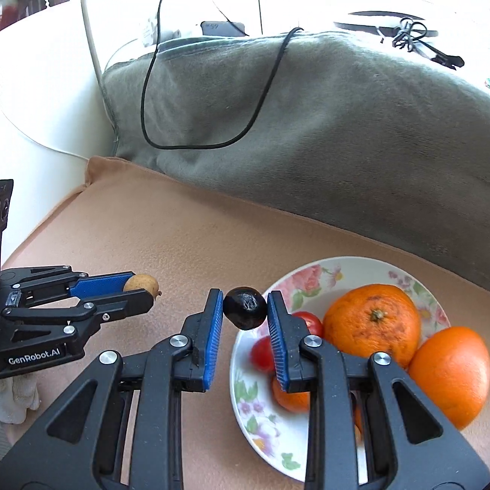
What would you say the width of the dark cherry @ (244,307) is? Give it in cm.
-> 2.3 cm
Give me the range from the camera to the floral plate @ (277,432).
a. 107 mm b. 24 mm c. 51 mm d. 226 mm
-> a. 107 mm
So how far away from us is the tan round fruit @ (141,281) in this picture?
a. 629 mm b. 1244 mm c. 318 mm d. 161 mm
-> d. 161 mm
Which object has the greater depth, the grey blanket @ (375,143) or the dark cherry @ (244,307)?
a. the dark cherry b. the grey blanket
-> b. the grey blanket
